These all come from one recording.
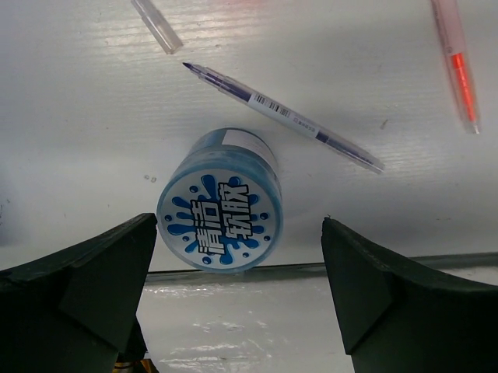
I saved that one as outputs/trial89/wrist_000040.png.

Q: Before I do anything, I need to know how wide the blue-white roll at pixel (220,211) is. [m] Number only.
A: 0.060
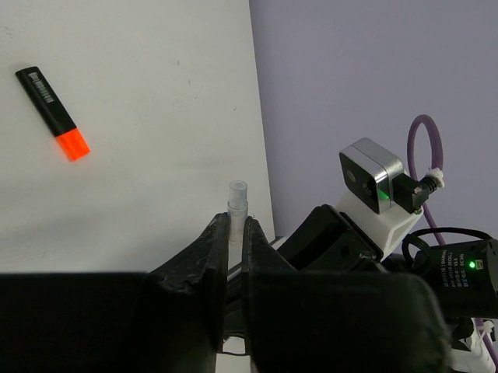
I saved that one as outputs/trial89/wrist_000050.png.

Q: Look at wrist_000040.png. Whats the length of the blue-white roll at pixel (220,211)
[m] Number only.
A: 0.084
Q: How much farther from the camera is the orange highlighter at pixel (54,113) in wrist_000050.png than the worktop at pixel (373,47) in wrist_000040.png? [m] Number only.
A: 0.153
